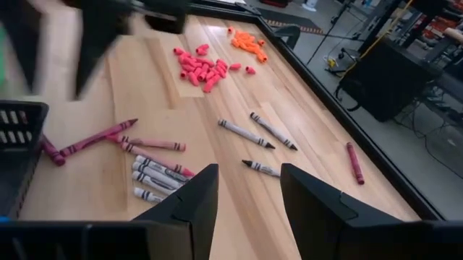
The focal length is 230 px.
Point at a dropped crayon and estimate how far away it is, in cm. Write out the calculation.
Pixel: (262, 123)
Edge pixels: (250, 113), (296, 149)
Apparent size = √((296 - 250)² + (149 - 113)²) = 58 px
Real size ≈ 9.2 cm
Distance = focal length · real size / apparent size = 230 · 9.2 / 58 = 36.5 cm
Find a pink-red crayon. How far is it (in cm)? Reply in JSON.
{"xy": [354, 162], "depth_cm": 37.6}
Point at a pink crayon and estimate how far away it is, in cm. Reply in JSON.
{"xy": [127, 146], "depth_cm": 26.9}
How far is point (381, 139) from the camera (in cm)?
203.0
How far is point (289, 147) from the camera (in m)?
0.36
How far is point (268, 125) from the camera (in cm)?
37.1
